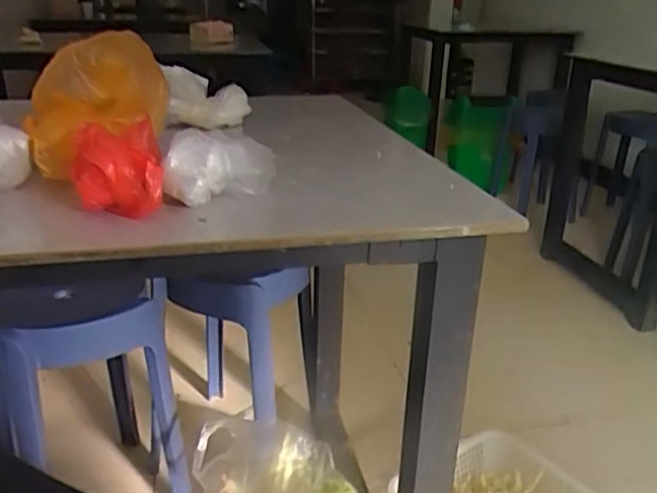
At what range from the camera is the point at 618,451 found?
1.39 m

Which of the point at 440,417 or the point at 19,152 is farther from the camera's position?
the point at 440,417

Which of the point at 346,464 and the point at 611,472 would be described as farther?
the point at 611,472

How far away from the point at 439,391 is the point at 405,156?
0.28 metres

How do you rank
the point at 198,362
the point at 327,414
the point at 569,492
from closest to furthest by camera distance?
1. the point at 569,492
2. the point at 327,414
3. the point at 198,362

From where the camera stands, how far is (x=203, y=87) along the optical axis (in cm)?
84.1

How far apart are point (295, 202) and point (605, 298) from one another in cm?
156.0

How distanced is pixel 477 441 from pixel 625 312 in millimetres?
822

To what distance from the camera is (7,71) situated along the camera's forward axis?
2144mm

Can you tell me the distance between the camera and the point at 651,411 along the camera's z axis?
1505 mm

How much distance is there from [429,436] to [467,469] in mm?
510

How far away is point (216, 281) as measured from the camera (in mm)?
1039

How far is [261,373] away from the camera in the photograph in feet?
3.57

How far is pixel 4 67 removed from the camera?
7.034 feet

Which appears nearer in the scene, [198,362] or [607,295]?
[198,362]

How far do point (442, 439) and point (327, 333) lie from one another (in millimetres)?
475

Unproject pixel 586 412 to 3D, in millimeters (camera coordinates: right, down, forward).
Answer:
(608, 391, 1480)

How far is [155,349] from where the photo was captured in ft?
3.28

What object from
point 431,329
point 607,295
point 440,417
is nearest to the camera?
point 431,329

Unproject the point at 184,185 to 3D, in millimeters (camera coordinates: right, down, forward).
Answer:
(-121, -51, 525)

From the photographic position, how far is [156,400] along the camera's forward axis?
1.04 m

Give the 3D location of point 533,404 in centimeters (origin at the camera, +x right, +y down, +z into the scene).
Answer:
(46.9, 36.0, 143.3)

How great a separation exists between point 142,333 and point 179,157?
0.55 meters
